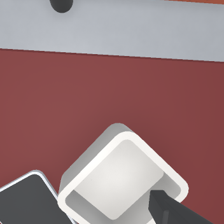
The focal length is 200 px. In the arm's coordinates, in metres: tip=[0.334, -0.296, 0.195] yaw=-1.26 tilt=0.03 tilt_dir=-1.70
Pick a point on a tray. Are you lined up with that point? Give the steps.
Tray: pixel (117, 187)
Going straight down, the gripper lands at: (70, 149)
Gap right in the image ≈ 0.051 m
Gap up in the image ≈ -0.042 m
Image right, in the arm's axes = (cos(yaw), sin(yaw)) = (cos(-1.26), sin(-1.26)) = (0.306, -0.952)
Image up, in the arm's axes = (-sin(yaw), cos(yaw)) = (0.952, 0.306)
Move = gap right · image right + gap up · image up = 0.051 · (0.306, -0.952) + (-0.042) · (0.952, 0.306) = (-0.024, -0.061) m
New position = tip + move = (0.334, -0.296) + (-0.024, -0.061) = (0.310, -0.357) m
Length of the move = √((-0.024)² + (-0.061)²) = 0.066 m
Lined up (within 0.02 m)? 0.066 ≥ 0.02, so no
